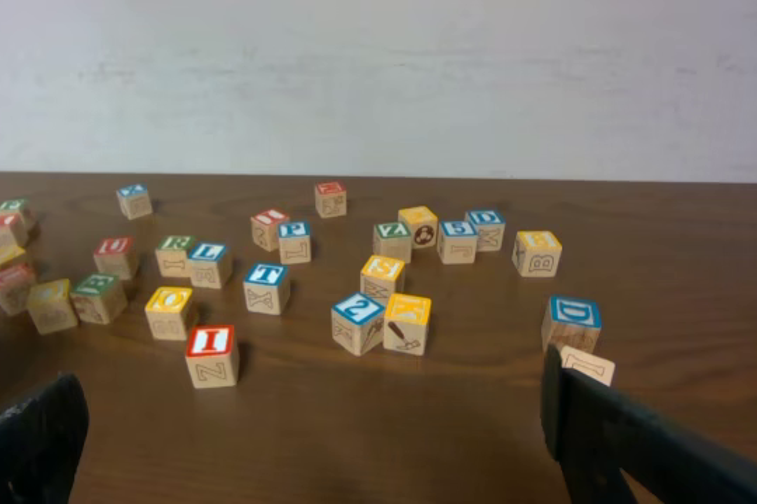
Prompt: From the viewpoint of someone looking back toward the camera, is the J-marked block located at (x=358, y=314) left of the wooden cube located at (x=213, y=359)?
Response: yes

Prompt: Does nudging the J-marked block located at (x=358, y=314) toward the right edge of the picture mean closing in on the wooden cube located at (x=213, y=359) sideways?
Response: no

